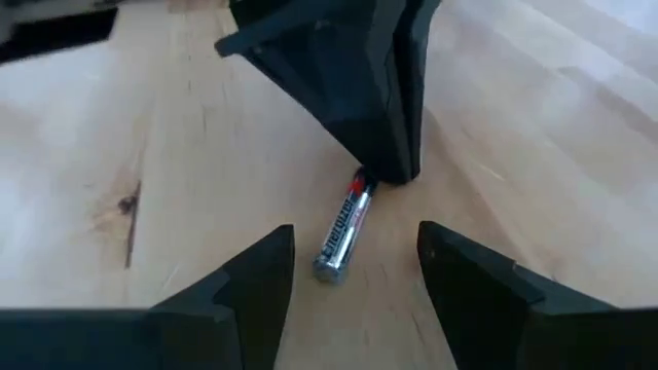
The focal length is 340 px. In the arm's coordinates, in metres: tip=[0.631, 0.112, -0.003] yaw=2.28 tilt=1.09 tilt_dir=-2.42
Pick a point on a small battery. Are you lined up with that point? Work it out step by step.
Small battery: at (342, 235)
Where the gripper would land if lowered straight down: (358, 255)
Gap right in the image ≈ -0.005 m
Gap up in the image ≈ 0.006 m
Image right, in the arm's axes = (cos(yaw), sin(yaw)) = (cos(2.28), sin(2.28)) = (-0.651, 0.759)
Image up, in the arm's axes = (-sin(yaw), cos(yaw)) = (-0.759, -0.651)
Move = gap right · image right + gap up · image up = -0.005 · (-0.651, 0.759) + 0.006 · (-0.759, -0.651) = (-0.001, -0.008) m
New position = tip + move = (0.631, 0.112) + (-0.001, -0.008) = (0.630, 0.104) m
Length of the move = √((-0.001)² + (-0.008)²) = 0.008 m
Lined up (within 0.02 m)? 0.008 < 0.02, so yes
